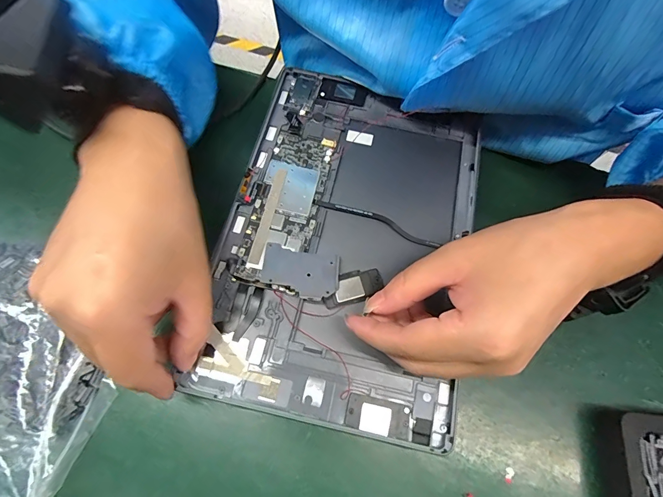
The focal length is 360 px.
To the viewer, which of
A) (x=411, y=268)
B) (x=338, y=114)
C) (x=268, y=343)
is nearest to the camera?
(x=411, y=268)

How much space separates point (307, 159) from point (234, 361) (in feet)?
0.494

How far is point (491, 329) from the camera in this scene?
0.514 ft

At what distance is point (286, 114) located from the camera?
28.3 centimetres

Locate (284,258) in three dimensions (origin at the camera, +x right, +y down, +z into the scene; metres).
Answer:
(-0.031, 0.007, 0.236)

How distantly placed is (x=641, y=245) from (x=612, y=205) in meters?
0.027

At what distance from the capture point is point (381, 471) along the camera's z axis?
21.8cm

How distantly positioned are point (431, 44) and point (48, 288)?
0.865 ft

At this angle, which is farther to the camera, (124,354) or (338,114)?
(338,114)

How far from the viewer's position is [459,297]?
174 mm

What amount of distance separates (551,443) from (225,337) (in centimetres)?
21.7

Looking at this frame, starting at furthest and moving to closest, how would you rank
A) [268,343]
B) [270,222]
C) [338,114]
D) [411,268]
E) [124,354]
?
[338,114], [270,222], [268,343], [411,268], [124,354]

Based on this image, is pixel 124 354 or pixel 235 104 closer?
pixel 124 354

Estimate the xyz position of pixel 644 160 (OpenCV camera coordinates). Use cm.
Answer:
(21.1, -5.9, 24.1)

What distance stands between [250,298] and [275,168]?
9.9 cm

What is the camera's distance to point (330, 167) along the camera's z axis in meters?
0.269

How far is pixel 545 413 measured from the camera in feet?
0.772

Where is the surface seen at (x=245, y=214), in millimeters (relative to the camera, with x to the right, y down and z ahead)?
(-60, -24, 251)

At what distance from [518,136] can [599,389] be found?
19.5cm

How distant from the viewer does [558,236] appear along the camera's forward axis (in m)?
0.177

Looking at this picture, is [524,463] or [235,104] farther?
[235,104]

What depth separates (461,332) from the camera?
161mm

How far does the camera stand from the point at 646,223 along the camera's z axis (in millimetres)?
183
